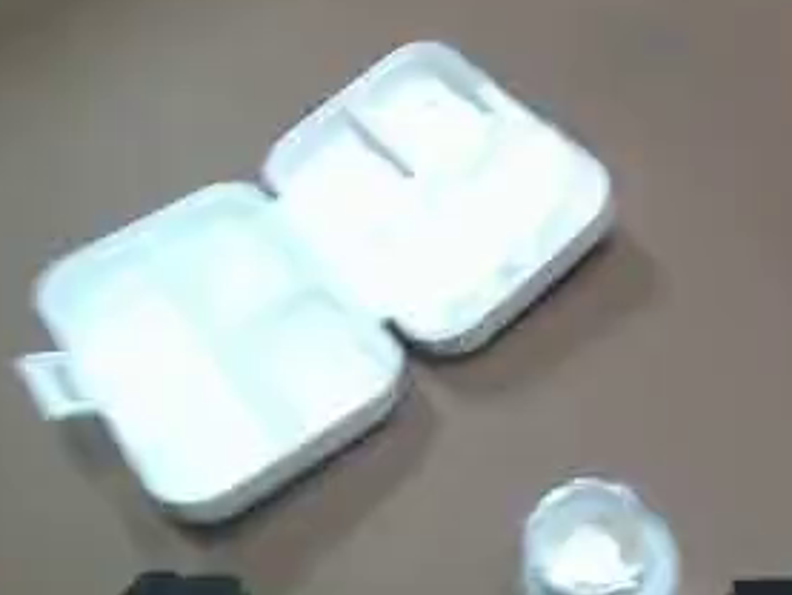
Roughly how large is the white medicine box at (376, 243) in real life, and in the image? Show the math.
True size ≈ 15.4 cm
Edges: (101, 416), (557, 131)
Size in pixels = √((557 - 101)² + (416 - 131)²) = 538 px
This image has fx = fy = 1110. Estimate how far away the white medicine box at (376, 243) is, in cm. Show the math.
Distance from the camera = focal length × true size / size in pixels = 1110 × 15.4 / 538 = 31.8 cm
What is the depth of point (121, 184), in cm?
39.5
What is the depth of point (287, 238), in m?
0.346
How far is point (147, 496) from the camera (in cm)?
31.3
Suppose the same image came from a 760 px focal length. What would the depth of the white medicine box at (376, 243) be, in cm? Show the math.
Distance from the camera = focal length × true size / size in pixels = 760 × 15.4 / 538 = 21.8 cm
